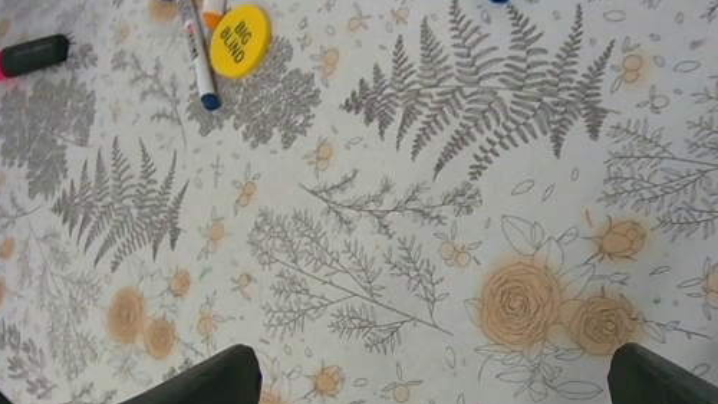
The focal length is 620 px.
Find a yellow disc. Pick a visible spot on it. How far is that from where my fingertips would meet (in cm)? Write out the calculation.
Where the fingertips would meet: pixel (433, 358), depth ≈ 14.9 cm
Yellow disc: pixel (241, 30), depth ≈ 41.1 cm
Ahead = object depth - fingertip depth = 41.1 - 14.9 = 26.2 cm
Right of the fingertips ≈ -12.9 cm
Down from the fingertips ≈ -18.5 cm
Distance = sqrt(ahead^2 + right^2 + down^2) = sqrt(26.2^2 + (-12.9)^2 + (-18.5)^2) = 34.6 cm
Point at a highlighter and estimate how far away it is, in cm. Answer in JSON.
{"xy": [39, 52], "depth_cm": 51.2}
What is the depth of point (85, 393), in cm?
44.2
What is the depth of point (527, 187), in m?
0.305
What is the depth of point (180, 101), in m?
0.438
